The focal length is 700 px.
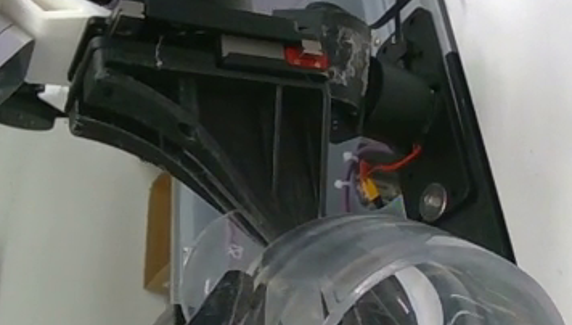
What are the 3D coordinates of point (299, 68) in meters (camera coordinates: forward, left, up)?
(0.296, -0.006, 0.039)

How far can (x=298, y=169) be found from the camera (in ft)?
0.973

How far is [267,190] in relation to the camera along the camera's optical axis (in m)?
0.291

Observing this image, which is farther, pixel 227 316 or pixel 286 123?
pixel 286 123

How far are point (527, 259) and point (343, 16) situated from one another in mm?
211

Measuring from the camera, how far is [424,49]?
0.589 m

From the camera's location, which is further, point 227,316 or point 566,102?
point 566,102

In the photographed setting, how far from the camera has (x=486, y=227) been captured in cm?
48.4

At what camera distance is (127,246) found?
110.05 inches

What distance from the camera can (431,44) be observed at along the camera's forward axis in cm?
58.5

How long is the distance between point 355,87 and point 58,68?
0.254 metres

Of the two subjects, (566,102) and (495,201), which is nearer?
(566,102)

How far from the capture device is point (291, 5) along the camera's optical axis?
2.828ft

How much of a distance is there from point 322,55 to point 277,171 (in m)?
0.054

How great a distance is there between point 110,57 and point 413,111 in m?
0.319

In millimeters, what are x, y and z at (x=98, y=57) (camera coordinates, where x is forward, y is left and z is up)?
(269, 71, 40)

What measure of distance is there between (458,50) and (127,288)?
2317mm

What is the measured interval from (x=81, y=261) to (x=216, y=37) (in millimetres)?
2519

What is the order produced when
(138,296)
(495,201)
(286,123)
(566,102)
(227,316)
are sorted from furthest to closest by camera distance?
(138,296)
(495,201)
(566,102)
(286,123)
(227,316)

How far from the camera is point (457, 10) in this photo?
583mm

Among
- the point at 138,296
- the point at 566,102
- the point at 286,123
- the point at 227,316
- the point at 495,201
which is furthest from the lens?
the point at 138,296

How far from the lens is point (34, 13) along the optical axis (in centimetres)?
26.9

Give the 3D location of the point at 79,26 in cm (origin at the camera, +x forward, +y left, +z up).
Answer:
(27.5, 8.0, 5.2)
